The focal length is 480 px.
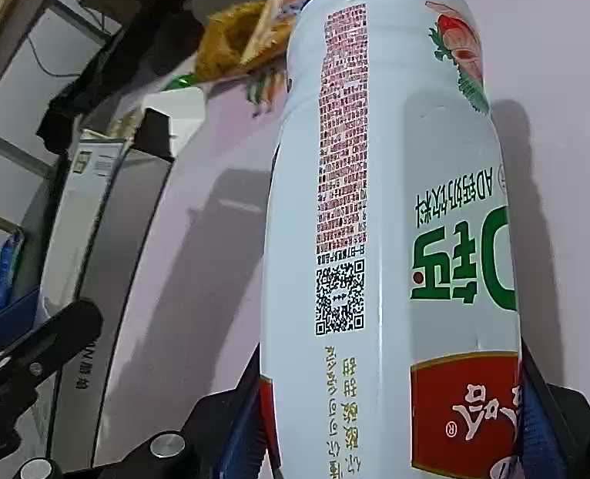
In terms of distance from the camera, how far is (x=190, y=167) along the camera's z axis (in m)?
0.335

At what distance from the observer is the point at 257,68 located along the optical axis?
0.335m

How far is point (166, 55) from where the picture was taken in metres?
1.034

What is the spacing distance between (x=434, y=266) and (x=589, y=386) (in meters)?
0.071

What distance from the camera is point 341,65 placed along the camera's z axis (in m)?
0.103

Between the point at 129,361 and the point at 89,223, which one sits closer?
the point at 89,223

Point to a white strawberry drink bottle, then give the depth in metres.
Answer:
(390,269), 0.085 metres

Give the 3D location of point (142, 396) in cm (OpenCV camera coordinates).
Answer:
(-9.7, 9.4, 27.1)

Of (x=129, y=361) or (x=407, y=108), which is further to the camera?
(x=129, y=361)

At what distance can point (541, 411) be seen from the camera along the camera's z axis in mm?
78

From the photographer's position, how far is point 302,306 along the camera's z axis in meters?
0.092

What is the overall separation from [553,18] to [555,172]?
0.083 meters

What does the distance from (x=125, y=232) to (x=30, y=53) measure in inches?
56.94

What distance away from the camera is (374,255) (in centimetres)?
8.7

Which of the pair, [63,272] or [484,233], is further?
[63,272]

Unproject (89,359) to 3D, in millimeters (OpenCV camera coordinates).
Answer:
(-95, 52, 195)

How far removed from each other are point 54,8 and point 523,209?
1504mm

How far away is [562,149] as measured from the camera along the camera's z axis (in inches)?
5.68
